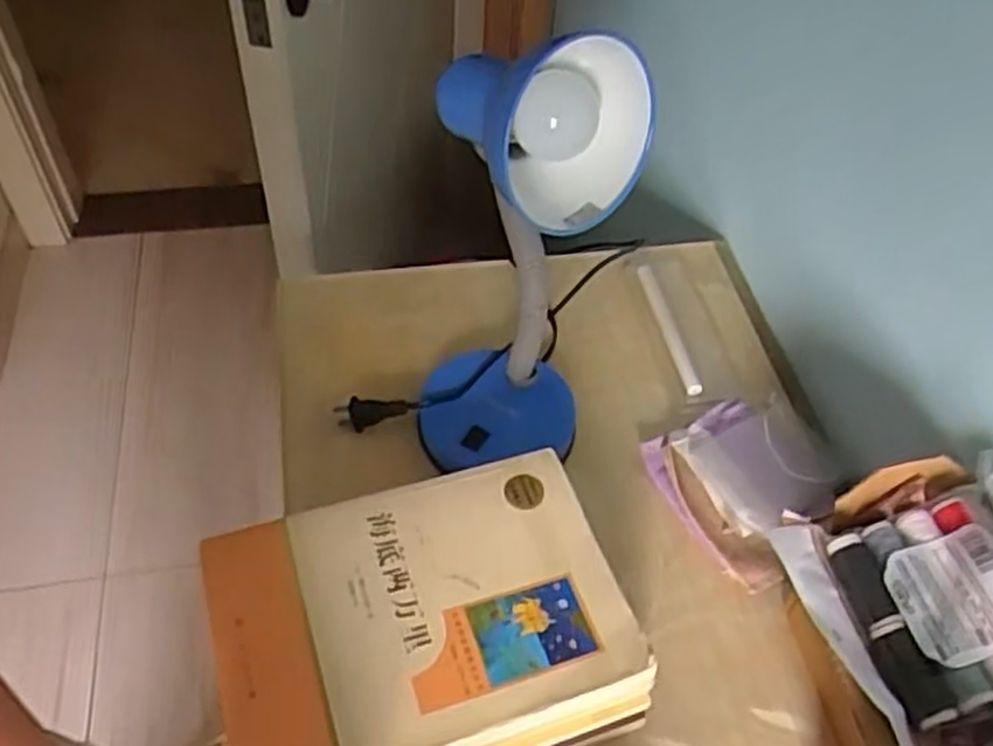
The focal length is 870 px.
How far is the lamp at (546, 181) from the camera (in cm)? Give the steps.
Endpoints: (549, 41), (524, 454)
True size ~ 28.1 cm
Size in the image = sqrt((549 - 524)**2 + (454 - 41)**2) = 414 px
Depth = focal length * true size / size in the image = 870 * 28.1 / 414 = 59.1 cm
